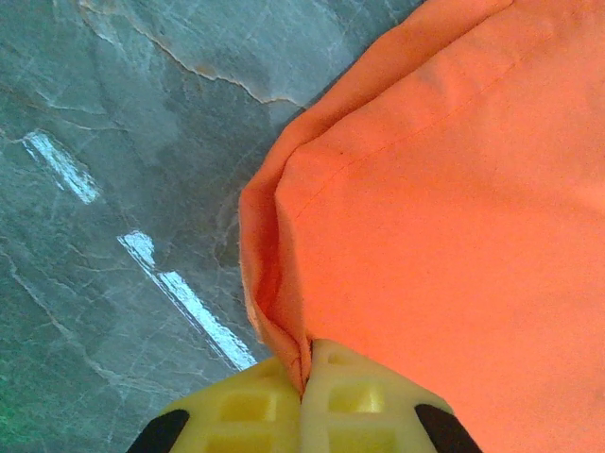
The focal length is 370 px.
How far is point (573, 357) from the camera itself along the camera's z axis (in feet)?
0.549

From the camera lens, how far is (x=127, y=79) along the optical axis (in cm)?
10.3

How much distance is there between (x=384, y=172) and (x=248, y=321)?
7.2cm

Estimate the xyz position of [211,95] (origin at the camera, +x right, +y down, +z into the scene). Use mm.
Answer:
(-25, -39, 109)

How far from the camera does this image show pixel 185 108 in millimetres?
108

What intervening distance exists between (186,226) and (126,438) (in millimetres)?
90

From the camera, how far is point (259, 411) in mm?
72

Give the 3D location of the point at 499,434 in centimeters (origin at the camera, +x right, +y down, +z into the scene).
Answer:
(9.5, 9.8, 17.4)

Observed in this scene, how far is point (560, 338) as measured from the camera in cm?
16.2

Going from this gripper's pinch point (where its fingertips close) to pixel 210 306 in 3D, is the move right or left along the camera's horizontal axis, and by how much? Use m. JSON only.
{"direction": "left", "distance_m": 0.032}

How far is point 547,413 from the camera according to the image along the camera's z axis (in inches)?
6.92

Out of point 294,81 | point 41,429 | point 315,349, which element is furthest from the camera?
point 41,429

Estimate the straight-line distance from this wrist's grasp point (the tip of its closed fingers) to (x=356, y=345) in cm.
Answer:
5.3

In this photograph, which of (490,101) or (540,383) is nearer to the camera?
(490,101)

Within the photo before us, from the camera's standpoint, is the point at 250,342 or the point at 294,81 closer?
the point at 294,81

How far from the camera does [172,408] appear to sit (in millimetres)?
66

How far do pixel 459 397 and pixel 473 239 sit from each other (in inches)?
2.92

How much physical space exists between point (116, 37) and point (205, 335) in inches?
3.87

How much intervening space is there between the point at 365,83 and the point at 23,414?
0.535 feet

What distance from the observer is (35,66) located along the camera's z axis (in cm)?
9.8

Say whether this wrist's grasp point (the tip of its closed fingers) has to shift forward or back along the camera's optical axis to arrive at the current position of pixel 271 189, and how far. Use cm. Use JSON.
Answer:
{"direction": "forward", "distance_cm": 2.2}

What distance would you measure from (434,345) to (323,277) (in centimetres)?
5.8

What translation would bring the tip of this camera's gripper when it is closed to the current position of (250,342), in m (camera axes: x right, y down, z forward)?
(-0.019, 0.008, 0.045)

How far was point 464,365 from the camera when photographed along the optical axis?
0.511ft

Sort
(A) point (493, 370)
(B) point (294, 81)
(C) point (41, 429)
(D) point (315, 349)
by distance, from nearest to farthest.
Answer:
(D) point (315, 349)
(B) point (294, 81)
(C) point (41, 429)
(A) point (493, 370)

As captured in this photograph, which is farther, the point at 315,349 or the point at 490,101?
the point at 490,101

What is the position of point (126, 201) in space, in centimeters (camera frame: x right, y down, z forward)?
(-5.3, -0.8, 11.4)
